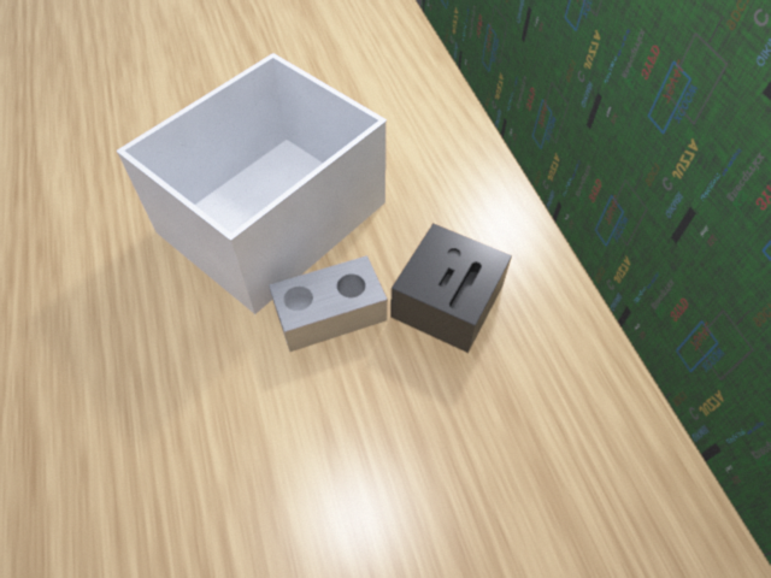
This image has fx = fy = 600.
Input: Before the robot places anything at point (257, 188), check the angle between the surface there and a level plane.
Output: 0 deg
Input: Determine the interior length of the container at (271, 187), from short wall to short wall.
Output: 0.197 meters
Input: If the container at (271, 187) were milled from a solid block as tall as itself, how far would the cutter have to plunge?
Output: 0.119 meters
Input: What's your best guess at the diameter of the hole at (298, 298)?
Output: 0.029 meters
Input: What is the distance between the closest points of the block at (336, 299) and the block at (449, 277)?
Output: 0.004 meters
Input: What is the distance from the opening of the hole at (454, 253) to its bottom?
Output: 0.003 meters
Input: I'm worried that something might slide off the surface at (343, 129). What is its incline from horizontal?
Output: 90 deg
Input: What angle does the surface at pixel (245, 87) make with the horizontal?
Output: 90 deg
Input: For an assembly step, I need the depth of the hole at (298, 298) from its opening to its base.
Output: 0.015 meters
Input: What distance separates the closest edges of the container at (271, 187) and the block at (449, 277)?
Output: 0.087 meters
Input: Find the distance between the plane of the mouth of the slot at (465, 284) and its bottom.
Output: 0.018 meters
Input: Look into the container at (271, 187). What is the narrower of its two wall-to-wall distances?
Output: 0.157 meters
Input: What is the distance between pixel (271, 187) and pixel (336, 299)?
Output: 0.205 meters
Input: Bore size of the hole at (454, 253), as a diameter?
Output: 0.013 meters
